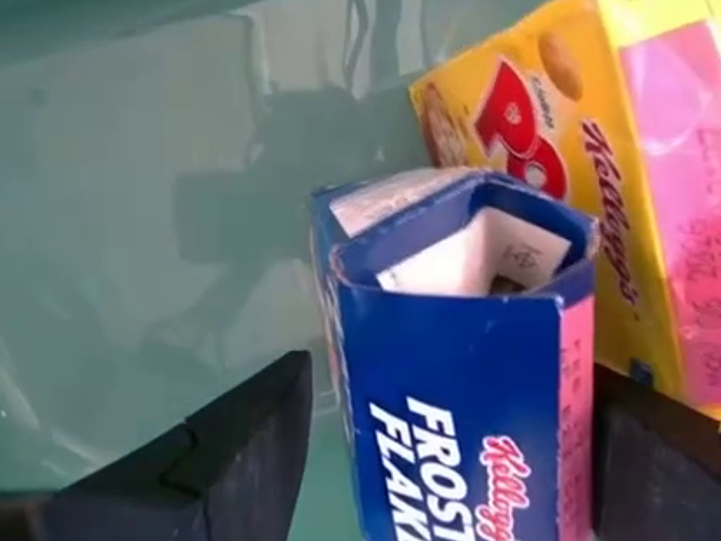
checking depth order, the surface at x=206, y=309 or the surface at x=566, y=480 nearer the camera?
surface at x=566, y=480
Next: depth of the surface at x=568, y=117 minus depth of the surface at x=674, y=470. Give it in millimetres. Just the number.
22
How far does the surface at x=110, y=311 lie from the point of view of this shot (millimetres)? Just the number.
194
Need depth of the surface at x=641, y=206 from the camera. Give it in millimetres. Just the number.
77
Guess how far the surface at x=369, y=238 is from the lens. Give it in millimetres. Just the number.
76
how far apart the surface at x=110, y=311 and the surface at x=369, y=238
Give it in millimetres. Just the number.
146
